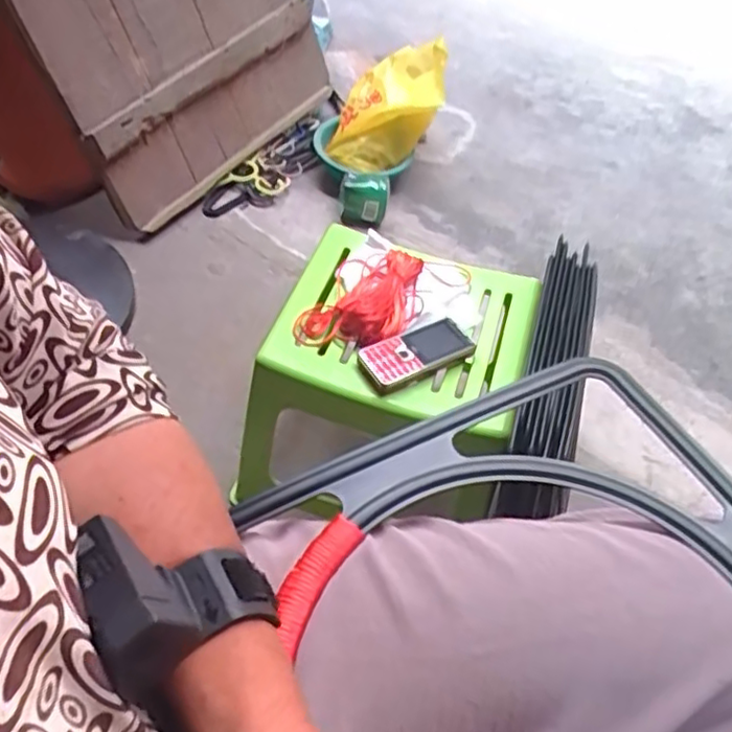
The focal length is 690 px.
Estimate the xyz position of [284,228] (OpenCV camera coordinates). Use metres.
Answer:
(-0.163, -0.276, 1.390)

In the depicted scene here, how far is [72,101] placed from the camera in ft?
3.635

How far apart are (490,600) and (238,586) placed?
12.3cm

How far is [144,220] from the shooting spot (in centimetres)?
125.9

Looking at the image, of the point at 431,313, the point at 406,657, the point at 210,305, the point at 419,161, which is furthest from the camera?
the point at 419,161

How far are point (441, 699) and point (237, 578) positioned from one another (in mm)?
113

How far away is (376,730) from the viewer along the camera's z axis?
31.3cm

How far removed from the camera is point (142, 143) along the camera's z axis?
1.232 metres

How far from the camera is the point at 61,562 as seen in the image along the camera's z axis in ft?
0.729

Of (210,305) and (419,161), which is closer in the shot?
(210,305)

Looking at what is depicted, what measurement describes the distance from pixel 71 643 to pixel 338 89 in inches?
66.74

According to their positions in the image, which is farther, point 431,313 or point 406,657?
point 431,313

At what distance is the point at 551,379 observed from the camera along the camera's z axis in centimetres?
42.5

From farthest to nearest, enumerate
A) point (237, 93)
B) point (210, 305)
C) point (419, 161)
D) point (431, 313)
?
point (419, 161) > point (237, 93) > point (210, 305) > point (431, 313)

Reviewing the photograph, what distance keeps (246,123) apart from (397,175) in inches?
14.10

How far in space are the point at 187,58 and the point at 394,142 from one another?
1.457ft

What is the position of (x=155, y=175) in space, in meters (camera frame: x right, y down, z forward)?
(-0.386, -0.350, 1.270)

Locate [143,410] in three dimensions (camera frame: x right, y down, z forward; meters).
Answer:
(-0.109, 0.022, 0.340)

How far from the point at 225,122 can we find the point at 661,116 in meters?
0.963

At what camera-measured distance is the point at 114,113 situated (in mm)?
1154

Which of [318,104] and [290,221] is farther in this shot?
[318,104]

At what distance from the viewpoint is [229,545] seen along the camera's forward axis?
0.309m

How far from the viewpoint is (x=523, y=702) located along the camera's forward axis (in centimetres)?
32.3
